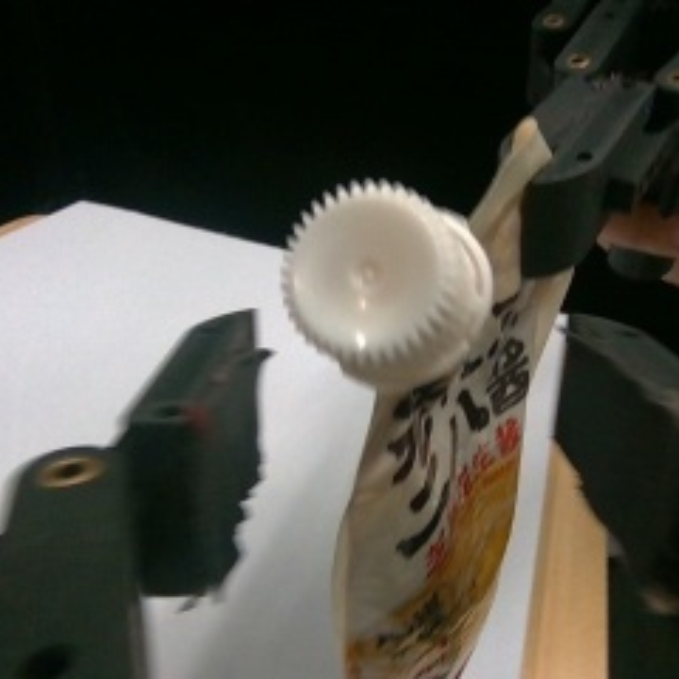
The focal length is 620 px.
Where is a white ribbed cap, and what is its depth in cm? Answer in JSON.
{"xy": [386, 278], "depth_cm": 10.1}
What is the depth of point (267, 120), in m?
1.24
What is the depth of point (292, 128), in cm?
122.5
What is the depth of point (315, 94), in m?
1.18
